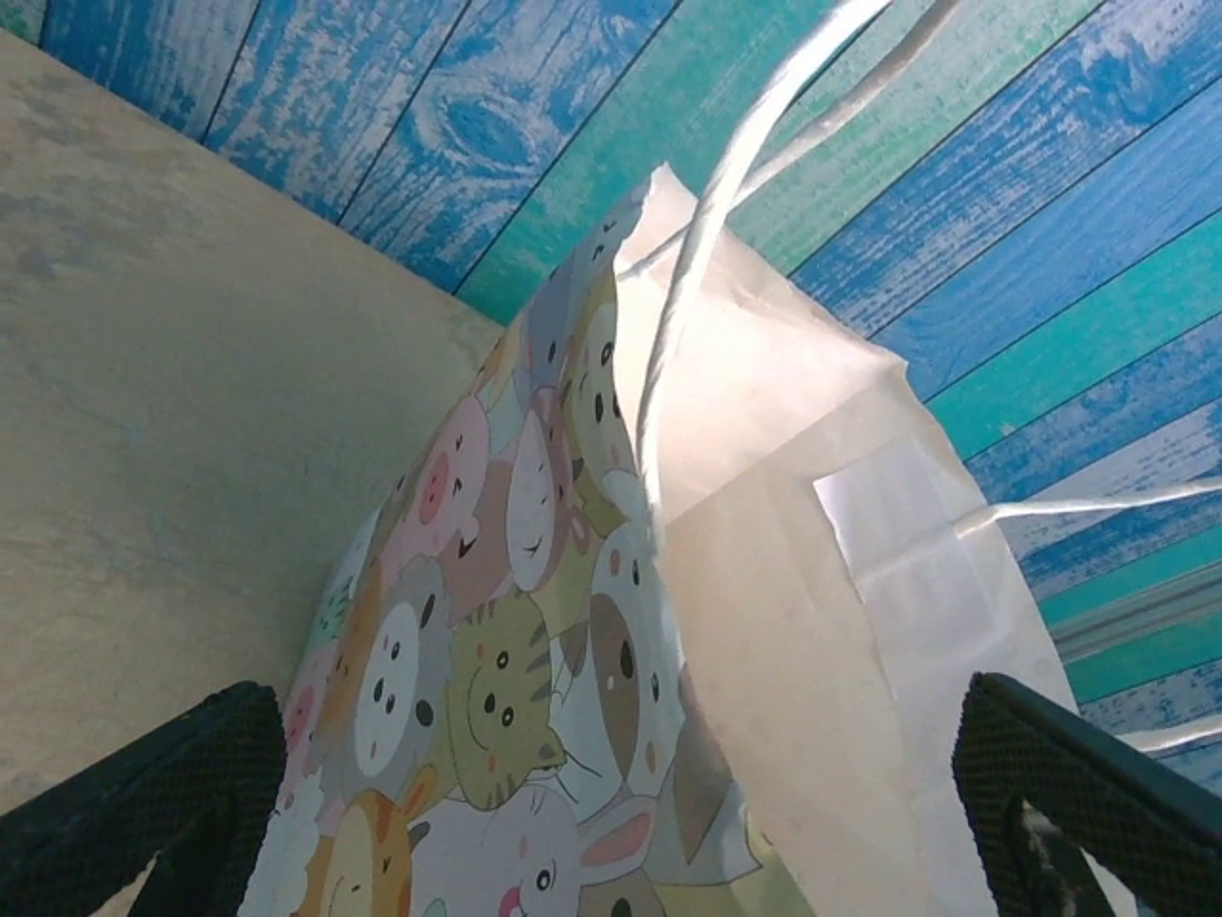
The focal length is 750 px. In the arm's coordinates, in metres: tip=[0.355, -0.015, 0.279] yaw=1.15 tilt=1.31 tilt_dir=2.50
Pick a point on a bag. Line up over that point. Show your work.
Bag: pixel (766, 631)
Going straight down, the gripper lands: below the picture
Error right in the picture ≈ 0.146 m
Error up in the picture ≈ 0.108 m
Picture right, in the arm's axes = (cos(yaw), sin(yaw)) = (cos(1.15), sin(1.15)) = (0.408, 0.913)
Picture up, in the arm's axes = (-sin(yaw), cos(yaw)) = (-0.913, 0.408)
Move = error right × picture right + error up × picture up = 0.146 × (0.408, 0.913) + 0.108 × (-0.913, 0.408) = (-0.039, 0.177) m
Target = tip + move = (0.355, -0.015) + (-0.039, 0.177) = (0.316, 0.162) m
Distance to move = √((-0.039)² + 0.177²) = 0.181 m
Lined up already (within 0.02 m)? 0.181 ≥ 0.02, so no
